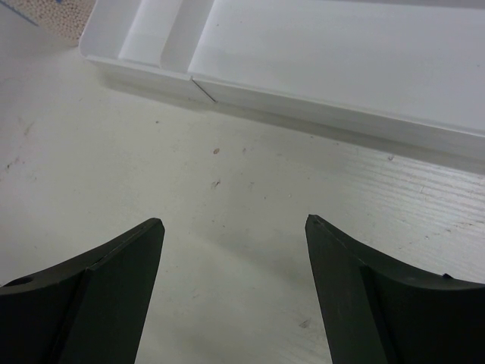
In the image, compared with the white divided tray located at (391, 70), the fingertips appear lower.
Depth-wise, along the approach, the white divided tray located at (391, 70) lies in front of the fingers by 11 cm.
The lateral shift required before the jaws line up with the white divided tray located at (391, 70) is 11 cm to the right.
